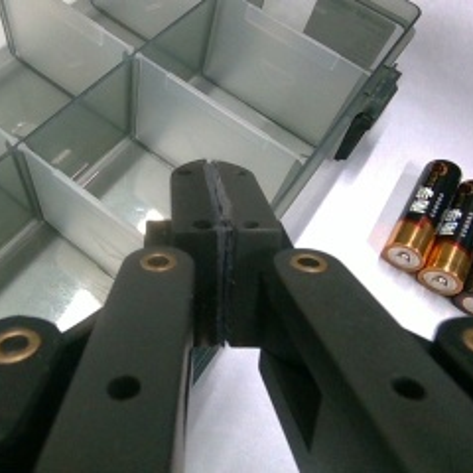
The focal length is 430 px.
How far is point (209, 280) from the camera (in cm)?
8.1
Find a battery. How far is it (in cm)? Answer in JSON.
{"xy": [414, 231], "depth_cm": 15.2}
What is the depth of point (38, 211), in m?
0.140
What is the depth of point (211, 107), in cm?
13.0
